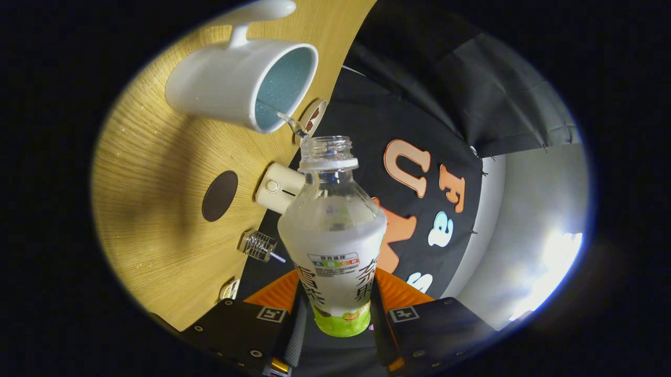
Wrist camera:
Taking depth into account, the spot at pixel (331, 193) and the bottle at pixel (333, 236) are 2.4 cm apart.
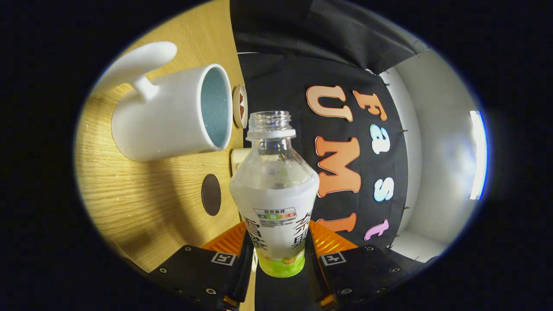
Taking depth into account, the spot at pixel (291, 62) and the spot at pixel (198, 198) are 103.0 cm apart.
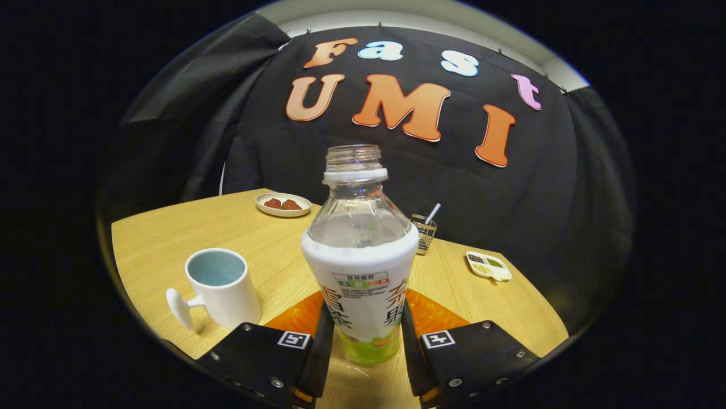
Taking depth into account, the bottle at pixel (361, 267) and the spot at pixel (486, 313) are 36.4 cm apart.
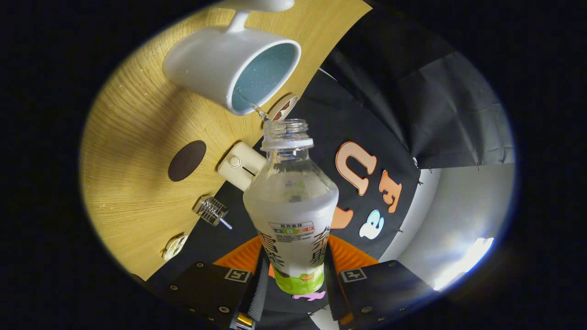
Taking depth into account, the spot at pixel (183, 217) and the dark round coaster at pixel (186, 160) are 27.3 cm apart.
